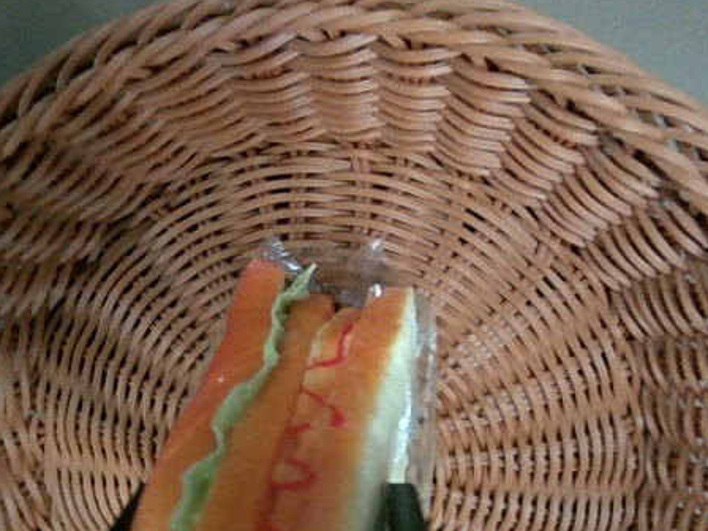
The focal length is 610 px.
farther object (the surface at (282, 48) | the surface at (473, 441)) = surface at (473, 441)
farther object (the surface at (147, 225) | the surface at (135, 105)) = surface at (147, 225)
est. distance the surface at (612, 335) to the surface at (686, 416) (millimeters) = 32
camera depth of the surface at (686, 416) (millimeters) = 189
the surface at (658, 305) observed depth (millimeters) = 185
the surface at (612, 335) depth estimate (millimeters) = 201
